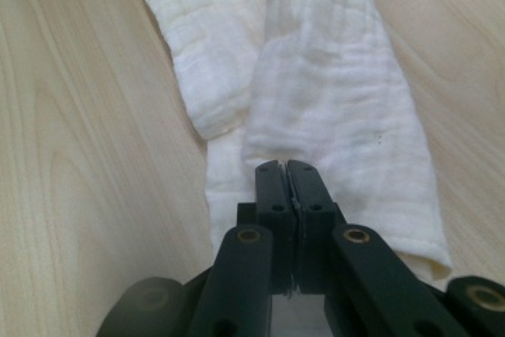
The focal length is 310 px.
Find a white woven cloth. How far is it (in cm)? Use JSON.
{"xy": [323, 90], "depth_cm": 10.1}
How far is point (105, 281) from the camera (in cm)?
11.3
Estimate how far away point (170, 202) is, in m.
0.121
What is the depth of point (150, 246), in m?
0.115
